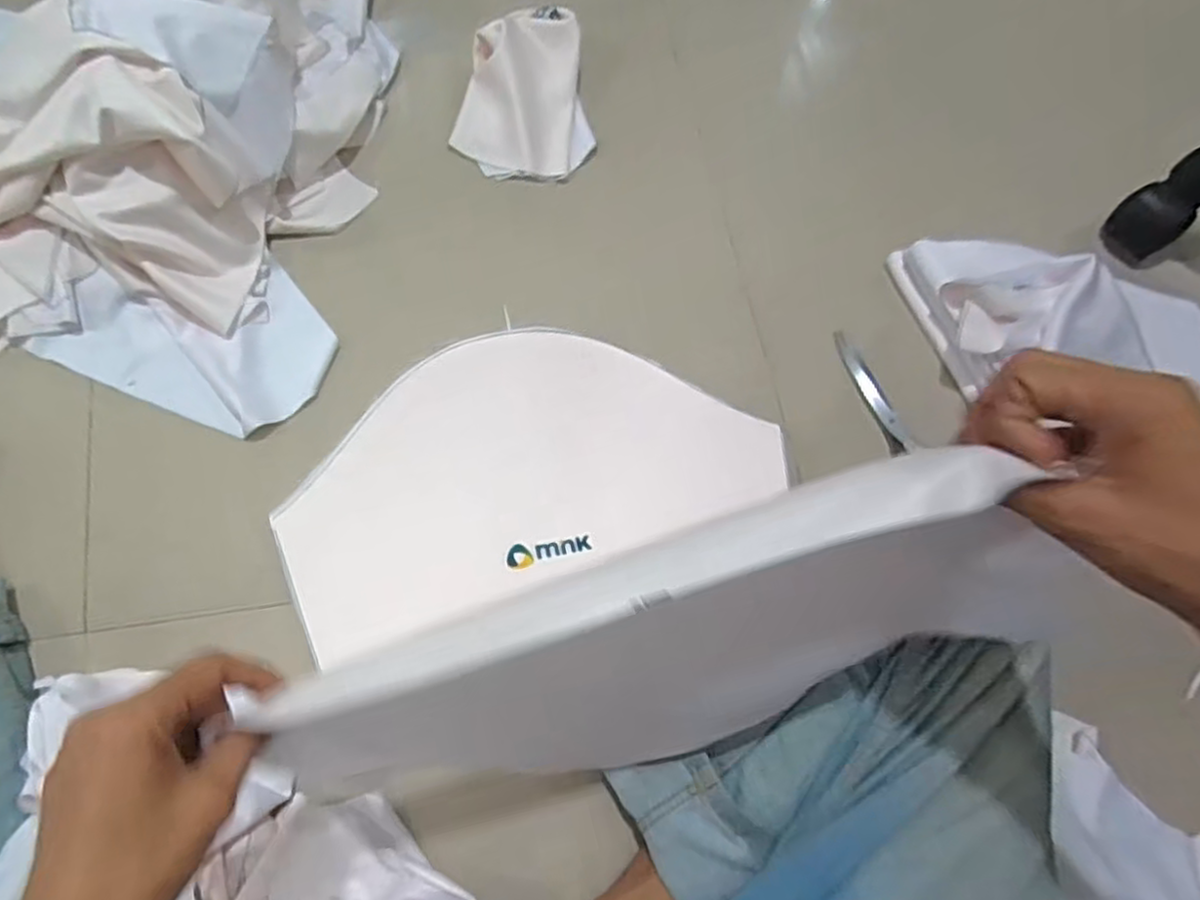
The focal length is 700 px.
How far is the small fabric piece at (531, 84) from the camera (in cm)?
69.2
